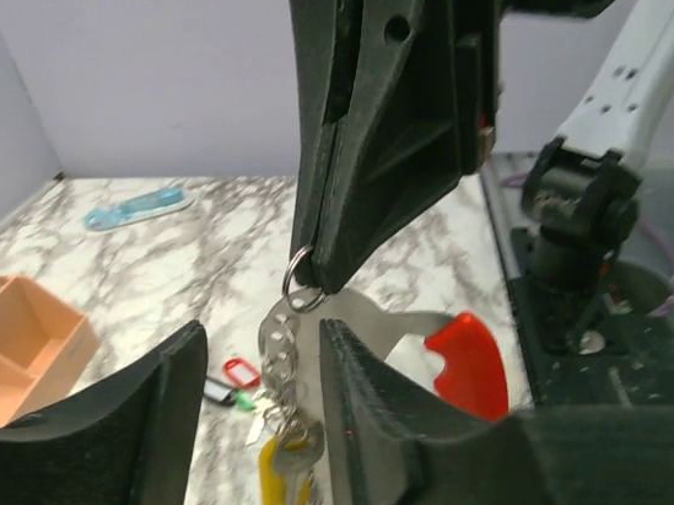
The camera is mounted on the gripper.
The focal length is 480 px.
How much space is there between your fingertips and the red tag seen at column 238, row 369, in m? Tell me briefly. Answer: The red tag seen at column 238, row 369 is 0.316 meters away.
